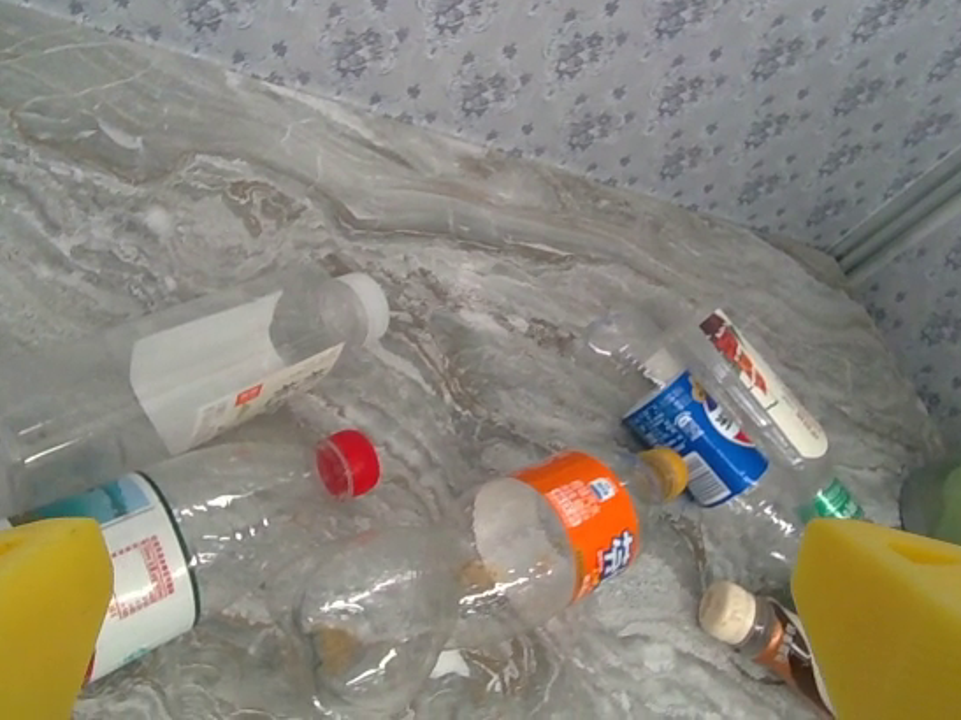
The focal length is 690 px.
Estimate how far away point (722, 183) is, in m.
0.733
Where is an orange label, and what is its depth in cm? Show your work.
Location: (585, 496)
Edge pixels: (558, 455), (614, 574)
Size in pixels = √((614 - 558)² + (574 - 455)²) = 132 px
True size ≈ 6.3 cm
Depth = focal length × true size / size in pixels = 690 × 6.3 / 132 = 32.9 cm
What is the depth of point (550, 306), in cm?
52.3
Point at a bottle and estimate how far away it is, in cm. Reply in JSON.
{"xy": [71, 417], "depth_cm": 31.9}
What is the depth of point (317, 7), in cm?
51.5
